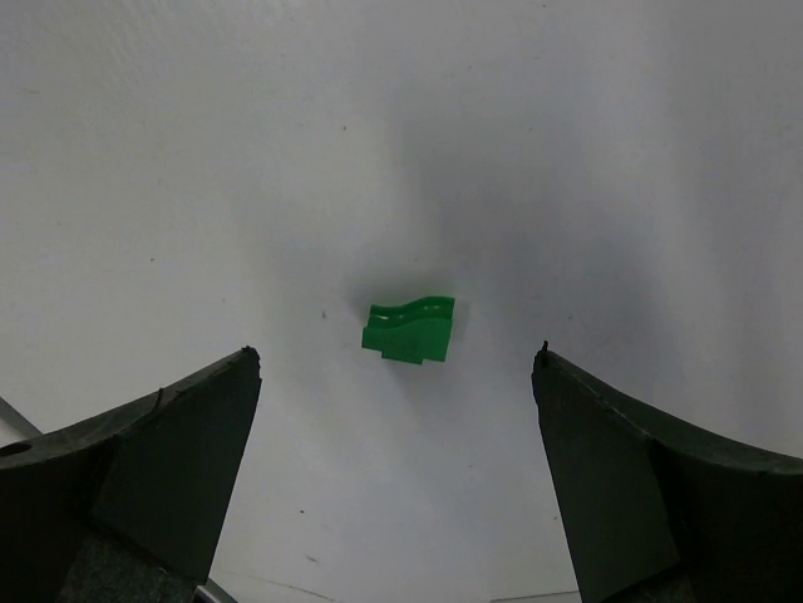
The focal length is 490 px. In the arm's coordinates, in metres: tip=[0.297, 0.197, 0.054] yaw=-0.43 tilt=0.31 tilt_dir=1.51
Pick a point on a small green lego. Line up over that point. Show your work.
Small green lego: pixel (410, 333)
Spot straight below the gripper: (411, 286)
Gap right in the picture ≈ 0.001 m
Gap up in the picture ≈ -0.012 m
Picture right, in the arm's axes = (cos(yaw), sin(yaw)) = (cos(-0.43), sin(-0.43)) = (0.909, -0.417)
Picture up, in the arm's axes = (-sin(yaw), cos(yaw)) = (0.417, 0.909)
Move = gap right · picture right + gap up · picture up = 0.001 · (0.909, -0.417) + (-0.012) · (0.417, 0.909) = (-0.004, -0.011) m
Goal = tip + move = (0.297, 0.197) + (-0.004, -0.011) = (0.293, 0.186) m
Length of the move = √((-0.004)² + (-0.011)²) = 0.012 m
Lined up before moving (within 0.02 m)? 0.012 < 0.02, so yes
